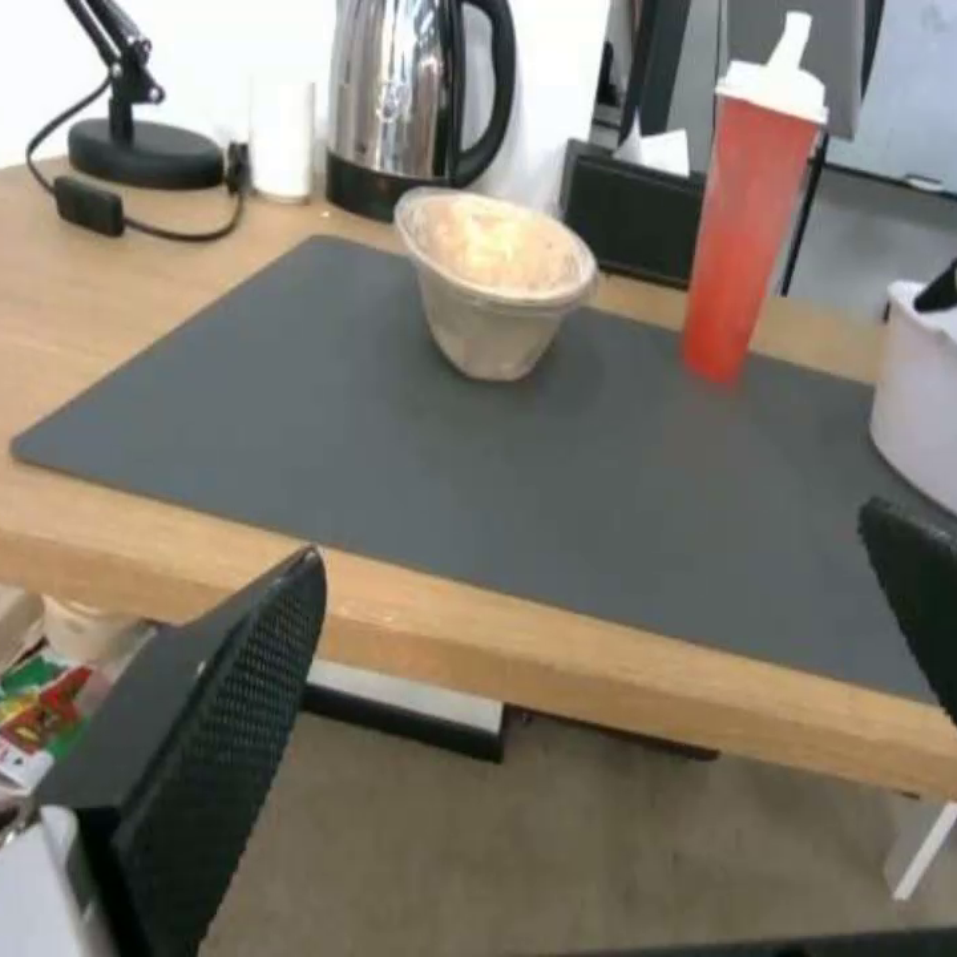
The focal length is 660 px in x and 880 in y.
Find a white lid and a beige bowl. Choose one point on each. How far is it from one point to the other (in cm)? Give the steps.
White lid: pixel (776, 84), depth ≈ 48.6 cm
Beige bowl: pixel (489, 317), depth ≈ 42.6 cm
Gap in the image plane ≈ 25.4 cm
Depth gap = 48.6 − 42.6 = 6.0 cm
Total distance = √(gap in the image plane² + depth gap²) = √(25.4² + 6.0²) = 26.1 cm
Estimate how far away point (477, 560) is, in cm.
32.4
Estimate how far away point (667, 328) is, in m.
0.66
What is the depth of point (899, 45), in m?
2.54
